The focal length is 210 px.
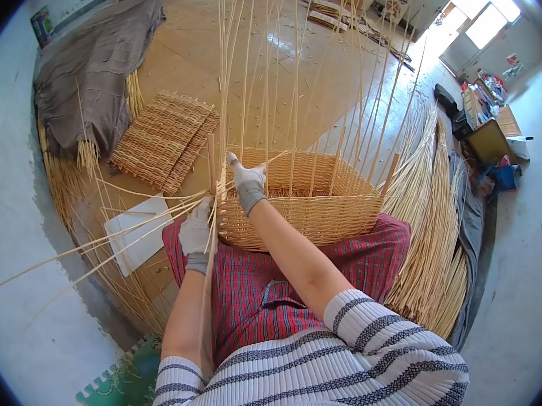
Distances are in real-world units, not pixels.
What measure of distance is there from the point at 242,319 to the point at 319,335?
0.26 metres

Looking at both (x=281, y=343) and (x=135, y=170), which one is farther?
(x=135, y=170)

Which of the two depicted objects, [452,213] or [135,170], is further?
[452,213]

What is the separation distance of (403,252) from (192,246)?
0.57m

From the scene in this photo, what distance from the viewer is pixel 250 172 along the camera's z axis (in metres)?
0.49

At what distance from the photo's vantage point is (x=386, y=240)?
0.54m

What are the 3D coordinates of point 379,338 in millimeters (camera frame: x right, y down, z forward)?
(131, 165, 191)

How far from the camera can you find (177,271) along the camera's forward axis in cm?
50.0

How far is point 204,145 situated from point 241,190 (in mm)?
610

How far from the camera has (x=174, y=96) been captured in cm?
96.7

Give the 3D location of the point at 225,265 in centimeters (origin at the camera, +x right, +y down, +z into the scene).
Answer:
(-11.6, 15.8, 51.2)

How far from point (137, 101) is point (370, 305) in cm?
136.0

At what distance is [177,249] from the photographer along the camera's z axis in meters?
0.51

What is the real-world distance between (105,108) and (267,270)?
118.0 centimetres

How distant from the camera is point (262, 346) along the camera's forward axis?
27.3 cm

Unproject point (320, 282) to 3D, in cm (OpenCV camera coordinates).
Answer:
(8.3, 13.6, 33.3)

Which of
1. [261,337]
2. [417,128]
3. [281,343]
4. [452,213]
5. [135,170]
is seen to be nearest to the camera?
[281,343]

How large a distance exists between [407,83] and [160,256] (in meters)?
2.36

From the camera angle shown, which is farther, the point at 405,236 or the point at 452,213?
the point at 452,213

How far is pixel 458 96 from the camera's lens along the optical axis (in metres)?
1.81

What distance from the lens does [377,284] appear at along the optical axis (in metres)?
0.50

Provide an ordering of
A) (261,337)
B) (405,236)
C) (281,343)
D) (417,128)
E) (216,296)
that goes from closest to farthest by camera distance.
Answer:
(281,343)
(261,337)
(216,296)
(405,236)
(417,128)

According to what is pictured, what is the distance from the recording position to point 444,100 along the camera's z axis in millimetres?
1553
